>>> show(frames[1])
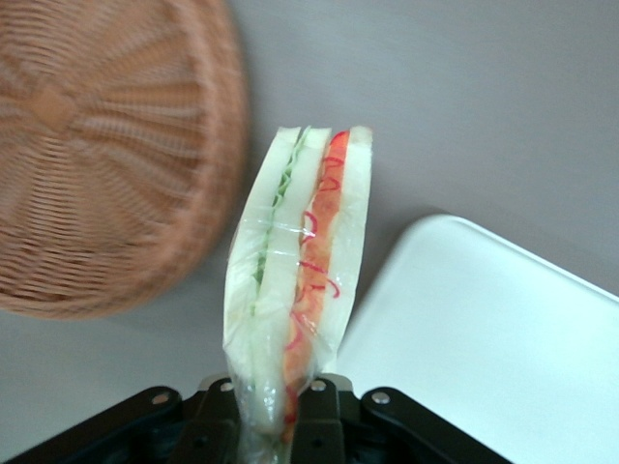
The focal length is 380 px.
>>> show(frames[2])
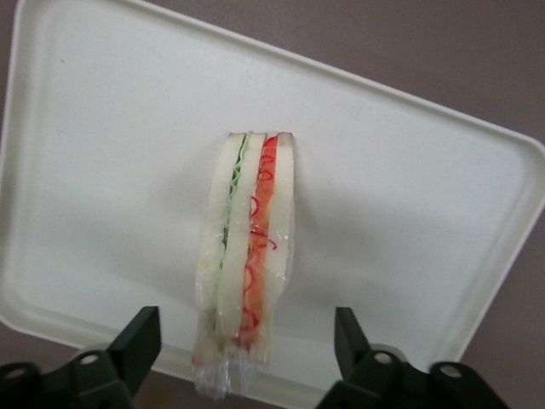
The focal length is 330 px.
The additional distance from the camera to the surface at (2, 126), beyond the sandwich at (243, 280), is 2.6 inches.
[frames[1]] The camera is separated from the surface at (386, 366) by 12.8 inches.
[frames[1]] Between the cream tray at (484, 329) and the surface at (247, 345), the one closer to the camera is the surface at (247, 345).
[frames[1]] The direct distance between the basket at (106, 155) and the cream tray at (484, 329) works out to 12.8 inches.
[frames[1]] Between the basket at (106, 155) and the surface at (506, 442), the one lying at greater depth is the surface at (506, 442).
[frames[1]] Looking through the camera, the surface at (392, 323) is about 12.3 inches away.
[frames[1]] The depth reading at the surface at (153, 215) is 11.2 inches.
